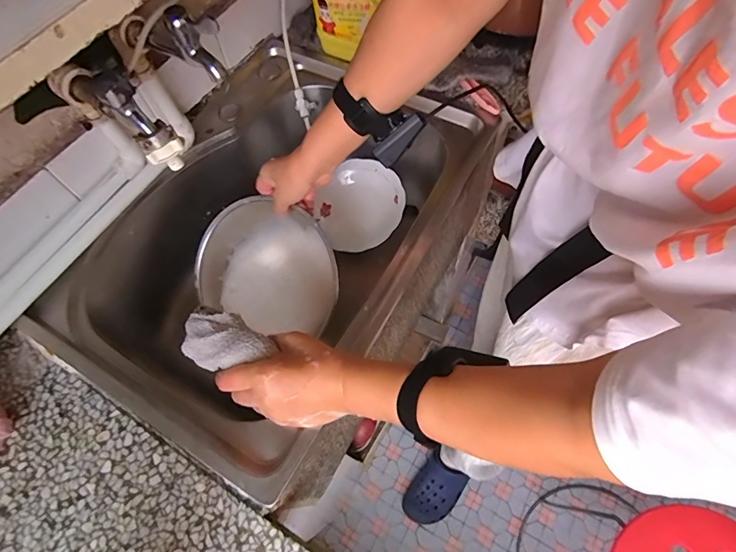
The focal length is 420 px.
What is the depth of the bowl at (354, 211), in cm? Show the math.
Endpoints: (359, 158), (359, 252)
Real size ≈ 16.7 cm
Size in pixels = 252 − 158 = 94 px
Distance = focal length × real size / size in pixels = 420 × 16.7 / 94 = 74.6 cm
